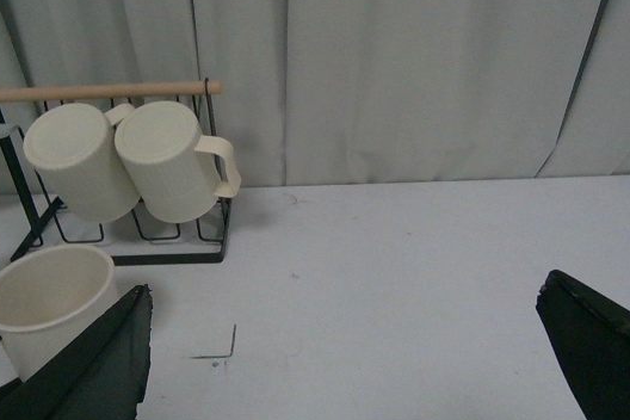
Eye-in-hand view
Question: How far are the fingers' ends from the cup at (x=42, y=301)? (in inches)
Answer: 14.8 inches

